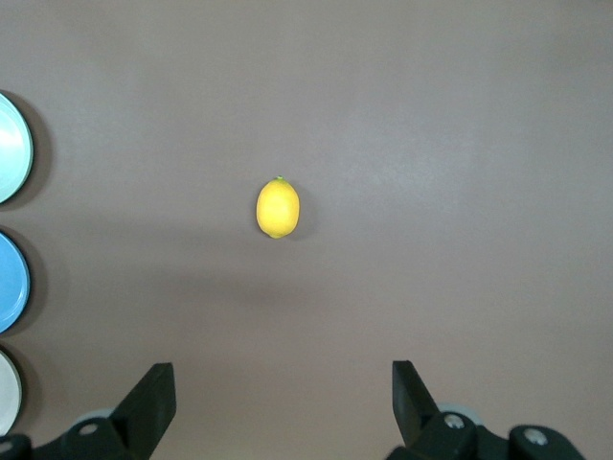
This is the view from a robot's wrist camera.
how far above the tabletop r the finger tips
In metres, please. 0.433
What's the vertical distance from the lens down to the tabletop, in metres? 0.590
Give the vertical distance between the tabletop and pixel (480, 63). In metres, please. 0.000
